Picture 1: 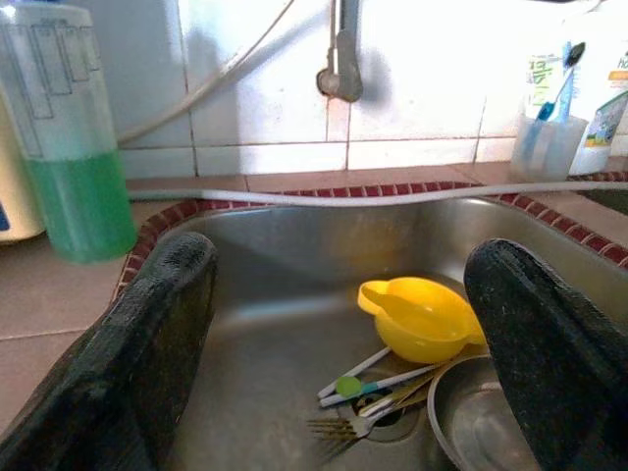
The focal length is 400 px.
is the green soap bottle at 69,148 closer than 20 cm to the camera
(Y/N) N
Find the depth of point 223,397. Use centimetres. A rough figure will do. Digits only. 37
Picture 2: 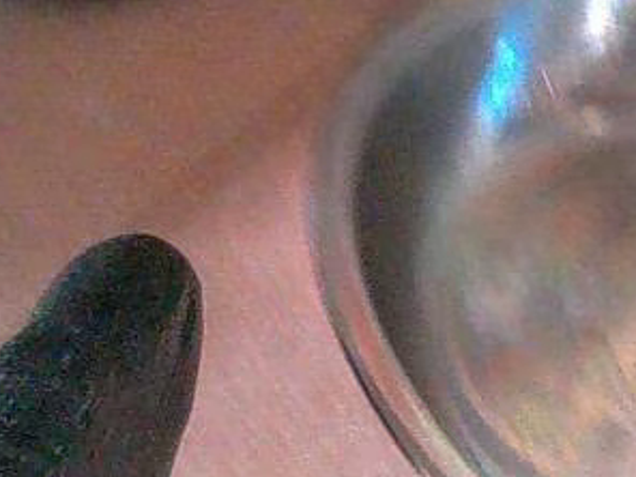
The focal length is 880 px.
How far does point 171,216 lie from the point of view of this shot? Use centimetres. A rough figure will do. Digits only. 17
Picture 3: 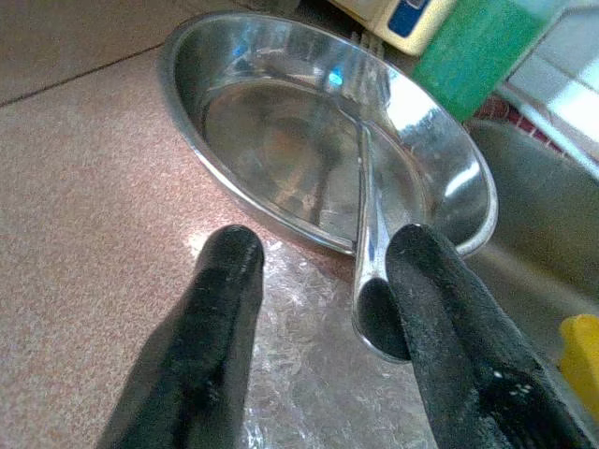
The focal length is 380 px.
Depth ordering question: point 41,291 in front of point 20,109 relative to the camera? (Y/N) Y
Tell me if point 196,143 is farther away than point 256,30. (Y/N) N
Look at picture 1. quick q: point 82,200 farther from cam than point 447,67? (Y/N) N
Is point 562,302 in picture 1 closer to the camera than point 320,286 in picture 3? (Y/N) Y
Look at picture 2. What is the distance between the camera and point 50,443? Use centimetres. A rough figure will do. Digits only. 7
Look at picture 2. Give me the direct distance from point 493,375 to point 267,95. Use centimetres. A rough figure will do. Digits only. 9
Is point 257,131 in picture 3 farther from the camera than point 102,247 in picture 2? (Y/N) Y
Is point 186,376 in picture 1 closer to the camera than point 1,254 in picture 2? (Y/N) Y
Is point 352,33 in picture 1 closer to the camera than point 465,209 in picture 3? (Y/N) N
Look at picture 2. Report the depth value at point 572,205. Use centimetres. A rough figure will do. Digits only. 16
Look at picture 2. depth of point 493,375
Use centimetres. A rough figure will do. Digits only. 14
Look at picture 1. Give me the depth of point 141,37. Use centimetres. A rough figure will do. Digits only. 39
